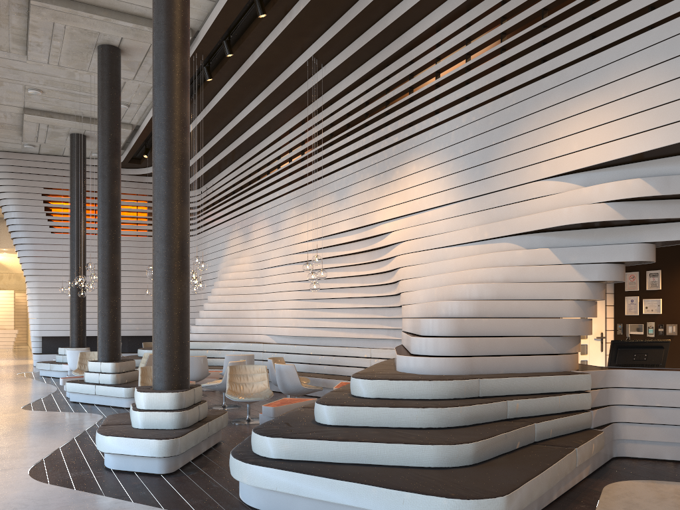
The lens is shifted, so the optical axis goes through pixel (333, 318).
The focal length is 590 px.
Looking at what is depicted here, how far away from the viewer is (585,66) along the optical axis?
18.4 ft

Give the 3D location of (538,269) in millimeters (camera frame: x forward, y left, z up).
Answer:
(5975, -2099, 494)

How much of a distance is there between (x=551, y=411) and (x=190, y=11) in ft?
25.7

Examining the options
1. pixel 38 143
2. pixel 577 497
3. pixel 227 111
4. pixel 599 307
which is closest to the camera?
pixel 577 497

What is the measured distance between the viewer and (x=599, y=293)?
5.87m

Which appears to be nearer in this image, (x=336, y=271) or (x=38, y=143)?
(x=336, y=271)

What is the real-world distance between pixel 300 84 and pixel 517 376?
7.24m

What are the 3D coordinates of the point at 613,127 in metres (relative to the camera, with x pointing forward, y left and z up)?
(5.35, -2.56, 1.74)

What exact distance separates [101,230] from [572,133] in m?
7.42

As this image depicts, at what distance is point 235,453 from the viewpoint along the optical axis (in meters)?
4.61

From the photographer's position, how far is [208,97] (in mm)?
11988

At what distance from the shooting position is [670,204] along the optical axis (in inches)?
209

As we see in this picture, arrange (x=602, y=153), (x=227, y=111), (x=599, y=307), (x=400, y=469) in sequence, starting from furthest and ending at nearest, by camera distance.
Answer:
(x=227, y=111), (x=599, y=307), (x=602, y=153), (x=400, y=469)

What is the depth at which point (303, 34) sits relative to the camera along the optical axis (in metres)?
8.95

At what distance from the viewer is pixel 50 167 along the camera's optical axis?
16887 mm

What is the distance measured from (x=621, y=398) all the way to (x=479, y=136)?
131 inches

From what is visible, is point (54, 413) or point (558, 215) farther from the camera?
point (54, 413)

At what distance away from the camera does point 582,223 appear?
563 centimetres

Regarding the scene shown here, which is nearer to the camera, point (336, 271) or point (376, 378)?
point (376, 378)

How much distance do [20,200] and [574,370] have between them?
16210mm

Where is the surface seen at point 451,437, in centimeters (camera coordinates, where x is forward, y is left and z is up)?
(434, -88, -89)

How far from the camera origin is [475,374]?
543cm

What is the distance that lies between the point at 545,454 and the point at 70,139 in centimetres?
1398
